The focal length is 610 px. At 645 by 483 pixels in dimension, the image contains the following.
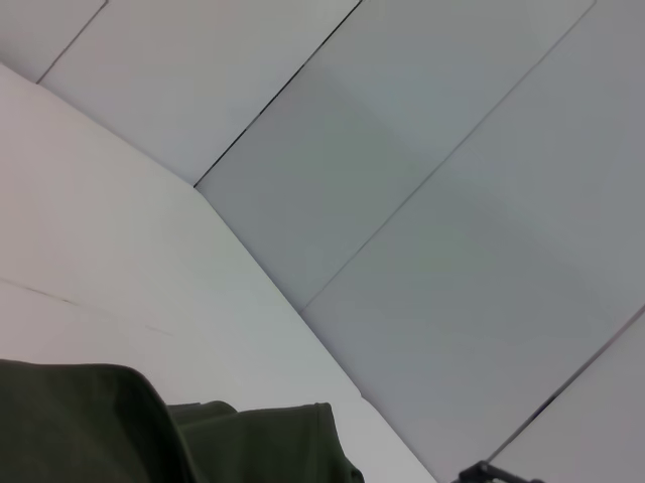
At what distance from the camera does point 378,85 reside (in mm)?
1092

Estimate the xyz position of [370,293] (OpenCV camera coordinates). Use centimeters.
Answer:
(8.7, 7.7, 97.7)

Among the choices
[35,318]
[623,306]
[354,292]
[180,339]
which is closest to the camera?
[35,318]

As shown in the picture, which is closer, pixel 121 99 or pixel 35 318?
pixel 35 318

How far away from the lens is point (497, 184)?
0.937m

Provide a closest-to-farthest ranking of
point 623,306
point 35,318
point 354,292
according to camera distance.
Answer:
point 35,318 → point 623,306 → point 354,292

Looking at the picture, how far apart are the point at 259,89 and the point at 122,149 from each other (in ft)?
0.958

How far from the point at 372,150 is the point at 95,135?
448 mm

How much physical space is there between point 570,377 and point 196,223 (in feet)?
1.935

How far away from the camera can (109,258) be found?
59.0 cm

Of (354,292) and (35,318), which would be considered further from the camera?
(354,292)

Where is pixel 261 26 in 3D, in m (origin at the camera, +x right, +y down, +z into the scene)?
(-0.094, -0.380, 1.069)

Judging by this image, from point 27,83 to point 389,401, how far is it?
695 millimetres

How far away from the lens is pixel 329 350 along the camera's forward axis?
38.57 inches

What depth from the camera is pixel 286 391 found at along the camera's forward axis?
0.667 meters

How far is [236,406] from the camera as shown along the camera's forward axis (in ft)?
1.749

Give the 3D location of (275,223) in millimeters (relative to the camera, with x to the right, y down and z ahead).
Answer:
(-72, -39, 1104)

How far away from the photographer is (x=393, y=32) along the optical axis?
1.108m

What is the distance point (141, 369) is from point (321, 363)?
454 mm

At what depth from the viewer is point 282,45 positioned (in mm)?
1121

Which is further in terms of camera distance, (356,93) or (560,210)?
(356,93)

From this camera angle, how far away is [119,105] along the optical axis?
39.70 inches

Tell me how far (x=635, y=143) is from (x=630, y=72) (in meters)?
0.111
